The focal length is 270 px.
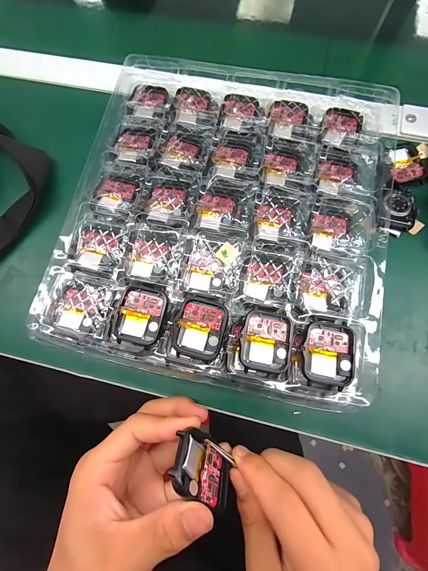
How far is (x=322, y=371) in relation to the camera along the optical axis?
0.195 metres

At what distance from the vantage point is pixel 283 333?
20.4cm

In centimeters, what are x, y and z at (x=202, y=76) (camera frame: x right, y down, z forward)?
(-1.1, -21.2, 27.1)

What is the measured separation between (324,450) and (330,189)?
924mm

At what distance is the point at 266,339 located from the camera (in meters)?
0.204

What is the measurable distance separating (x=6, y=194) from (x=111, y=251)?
0.521ft

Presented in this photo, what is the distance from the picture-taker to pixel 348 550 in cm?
14.7

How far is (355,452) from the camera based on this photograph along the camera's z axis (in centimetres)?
86.8

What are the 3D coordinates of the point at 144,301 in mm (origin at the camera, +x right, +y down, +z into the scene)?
(-55, 12, 213)

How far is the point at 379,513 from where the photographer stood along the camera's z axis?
32.19 inches

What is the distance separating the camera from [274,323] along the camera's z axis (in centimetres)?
20.5

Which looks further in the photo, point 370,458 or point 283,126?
point 370,458

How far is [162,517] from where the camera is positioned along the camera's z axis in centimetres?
14.8

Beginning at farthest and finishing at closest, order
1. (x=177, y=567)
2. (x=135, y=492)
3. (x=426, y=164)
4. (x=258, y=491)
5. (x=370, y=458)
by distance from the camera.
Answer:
1. (x=370, y=458)
2. (x=177, y=567)
3. (x=426, y=164)
4. (x=135, y=492)
5. (x=258, y=491)

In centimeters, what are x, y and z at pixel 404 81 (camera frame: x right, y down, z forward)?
(41.9, -45.0, 58.9)

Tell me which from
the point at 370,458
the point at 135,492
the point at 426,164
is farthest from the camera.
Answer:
the point at 370,458

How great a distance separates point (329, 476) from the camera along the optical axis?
839 millimetres

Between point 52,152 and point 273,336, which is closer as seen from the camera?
point 273,336

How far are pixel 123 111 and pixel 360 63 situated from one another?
0.652 meters

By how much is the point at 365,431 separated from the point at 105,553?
0.194 meters

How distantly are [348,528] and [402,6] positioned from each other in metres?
0.825

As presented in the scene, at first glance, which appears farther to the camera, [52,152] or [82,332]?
[52,152]

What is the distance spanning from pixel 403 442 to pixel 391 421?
0.056 feet
